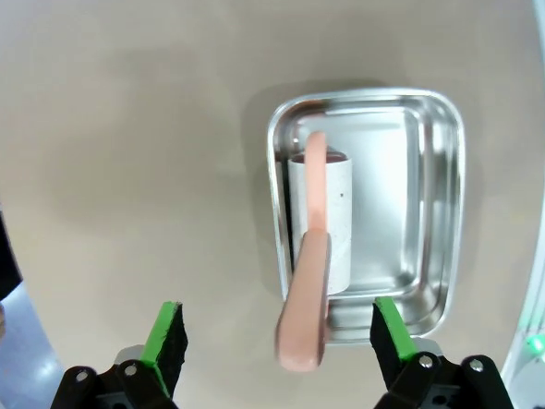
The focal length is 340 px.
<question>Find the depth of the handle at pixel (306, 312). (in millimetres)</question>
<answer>141 millimetres</answer>
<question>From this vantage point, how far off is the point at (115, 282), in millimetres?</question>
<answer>322 millimetres</answer>
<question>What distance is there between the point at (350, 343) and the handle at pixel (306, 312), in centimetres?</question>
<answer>13 centimetres</answer>
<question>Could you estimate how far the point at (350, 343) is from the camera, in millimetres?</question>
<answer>241 millimetres</answer>
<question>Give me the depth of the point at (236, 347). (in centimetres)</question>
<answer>32 centimetres</answer>
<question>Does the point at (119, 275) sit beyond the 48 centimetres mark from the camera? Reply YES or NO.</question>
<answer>NO</answer>
